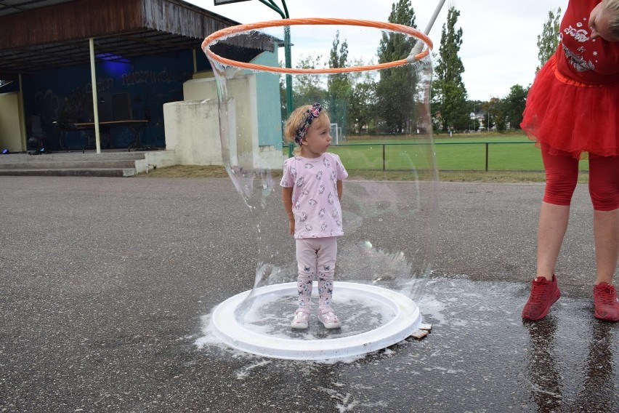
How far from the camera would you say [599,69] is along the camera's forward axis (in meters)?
2.23

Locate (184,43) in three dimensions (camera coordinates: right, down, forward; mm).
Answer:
(-4124, -5374, 17469)

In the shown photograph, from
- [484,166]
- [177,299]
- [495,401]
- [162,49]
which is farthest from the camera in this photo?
[162,49]

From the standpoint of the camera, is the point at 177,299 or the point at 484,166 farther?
the point at 484,166

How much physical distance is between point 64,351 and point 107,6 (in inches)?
544

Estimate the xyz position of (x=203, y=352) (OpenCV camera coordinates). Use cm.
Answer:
(-45, 62, 224)

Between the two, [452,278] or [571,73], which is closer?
[571,73]

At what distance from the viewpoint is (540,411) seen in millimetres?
1700

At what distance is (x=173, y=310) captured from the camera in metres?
2.83

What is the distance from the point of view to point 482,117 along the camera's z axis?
195 feet

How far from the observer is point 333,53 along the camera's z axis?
8.61 feet

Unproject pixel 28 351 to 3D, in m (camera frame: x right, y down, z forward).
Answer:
(-1.23, 0.64, 2.32)

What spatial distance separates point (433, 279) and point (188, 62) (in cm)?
1769

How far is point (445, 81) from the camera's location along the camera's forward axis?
4934 centimetres

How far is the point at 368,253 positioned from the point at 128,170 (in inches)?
408

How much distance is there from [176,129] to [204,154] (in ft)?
3.55

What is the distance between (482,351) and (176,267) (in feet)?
7.54

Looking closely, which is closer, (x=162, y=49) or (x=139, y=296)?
(x=139, y=296)

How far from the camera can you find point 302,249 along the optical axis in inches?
99.6

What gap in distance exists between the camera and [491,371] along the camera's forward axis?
2.00 meters

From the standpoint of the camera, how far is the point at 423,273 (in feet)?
9.40

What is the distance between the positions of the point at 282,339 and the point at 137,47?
18088 millimetres

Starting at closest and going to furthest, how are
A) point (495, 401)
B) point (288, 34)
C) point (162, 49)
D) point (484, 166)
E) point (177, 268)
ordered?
point (495, 401), point (288, 34), point (177, 268), point (484, 166), point (162, 49)
